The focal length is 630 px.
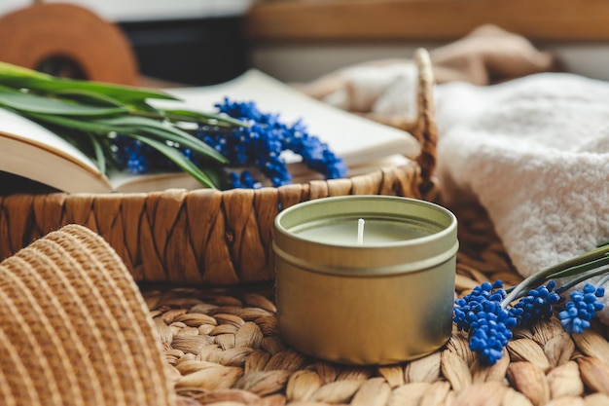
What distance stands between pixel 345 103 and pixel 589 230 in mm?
538

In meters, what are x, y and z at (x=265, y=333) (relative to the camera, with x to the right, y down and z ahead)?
(-0.03, 0.09, 0.43)

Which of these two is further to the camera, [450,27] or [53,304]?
[450,27]

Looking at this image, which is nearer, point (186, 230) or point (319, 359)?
point (319, 359)

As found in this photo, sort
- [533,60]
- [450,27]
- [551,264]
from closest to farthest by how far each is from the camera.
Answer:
[551,264] < [533,60] < [450,27]

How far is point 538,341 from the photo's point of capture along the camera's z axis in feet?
1.36

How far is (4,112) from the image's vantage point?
0.50 metres

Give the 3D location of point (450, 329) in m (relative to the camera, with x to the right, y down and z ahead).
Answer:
(0.09, 0.08, 0.41)

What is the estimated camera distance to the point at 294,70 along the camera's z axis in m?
1.73

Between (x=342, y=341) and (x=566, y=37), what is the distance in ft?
2.85

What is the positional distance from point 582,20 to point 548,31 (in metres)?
0.07

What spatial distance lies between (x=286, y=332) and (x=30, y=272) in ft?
0.52

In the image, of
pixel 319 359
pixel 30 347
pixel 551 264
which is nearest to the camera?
pixel 30 347

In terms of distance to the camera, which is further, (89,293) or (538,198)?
(538,198)

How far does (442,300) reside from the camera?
0.38m

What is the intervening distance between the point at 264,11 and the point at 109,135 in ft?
4.04

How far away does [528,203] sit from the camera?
1.71 ft

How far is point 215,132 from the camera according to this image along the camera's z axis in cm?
55

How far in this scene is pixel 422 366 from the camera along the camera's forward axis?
0.38 meters

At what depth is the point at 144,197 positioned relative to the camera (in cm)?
48

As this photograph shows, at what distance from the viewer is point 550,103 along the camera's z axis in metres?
0.63

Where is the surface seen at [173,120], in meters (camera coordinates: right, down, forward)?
(-0.12, -0.07, 0.57)

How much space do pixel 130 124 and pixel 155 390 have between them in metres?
0.29
